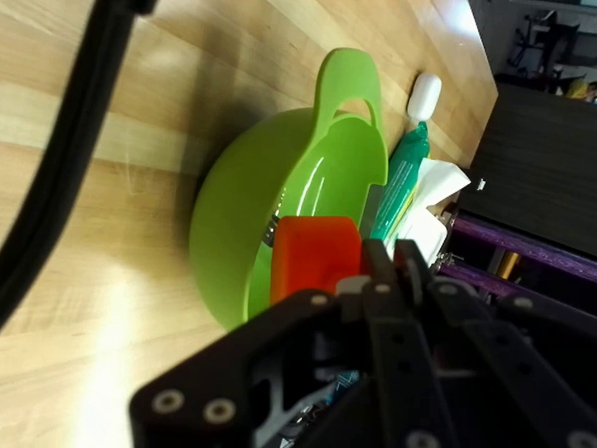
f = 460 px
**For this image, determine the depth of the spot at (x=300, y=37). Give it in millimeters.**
Approximately 364mm

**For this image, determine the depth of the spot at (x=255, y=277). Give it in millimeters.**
Approximately 390mm

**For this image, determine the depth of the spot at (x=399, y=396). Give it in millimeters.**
Approximately 78mm

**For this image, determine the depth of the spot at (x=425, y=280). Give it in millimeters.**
Approximately 136mm

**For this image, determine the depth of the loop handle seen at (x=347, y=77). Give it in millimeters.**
Approximately 280mm

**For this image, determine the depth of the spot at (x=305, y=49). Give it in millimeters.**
Approximately 374mm

